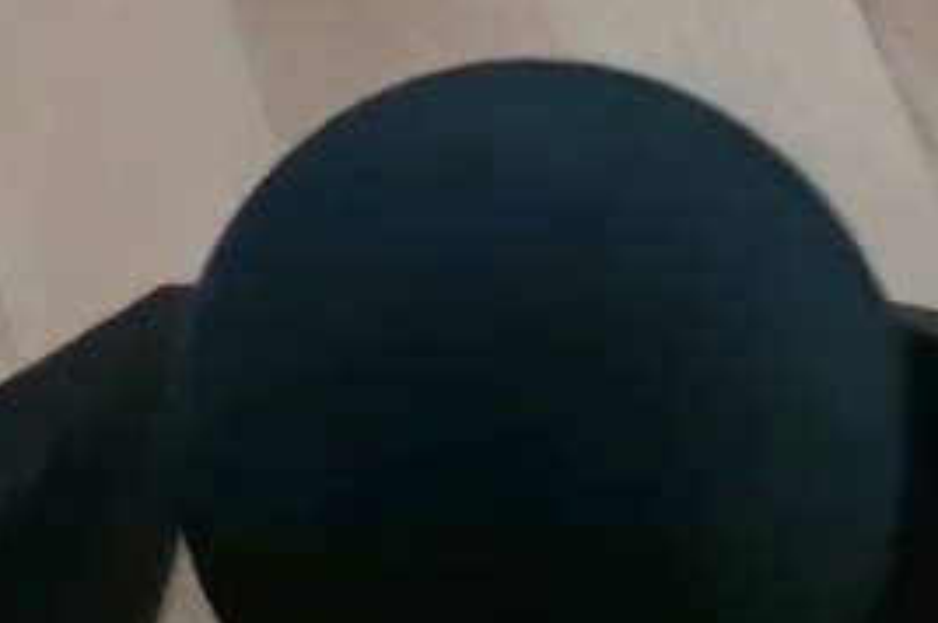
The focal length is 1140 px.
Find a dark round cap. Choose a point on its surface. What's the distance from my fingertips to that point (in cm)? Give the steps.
Where the fingertips would meet: pixel (487, 340), depth ≈ 10.9 cm
Dark round cap: pixel (540, 390), depth ≈ 7.1 cm
Ahead = object depth - fingertip depth = 7.1 - 10.9 = -3.8 cm
Right of the fingertips ≈ 0.0 cm
Down from the fingertips ≈ -0.3 cm
Distance = √(ahead² + right² + down²) = √((-3.8)² + 0.0² + (-0.3)²) = 3.8 cm
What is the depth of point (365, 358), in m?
0.072
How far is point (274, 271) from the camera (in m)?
0.075
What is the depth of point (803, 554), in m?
0.069
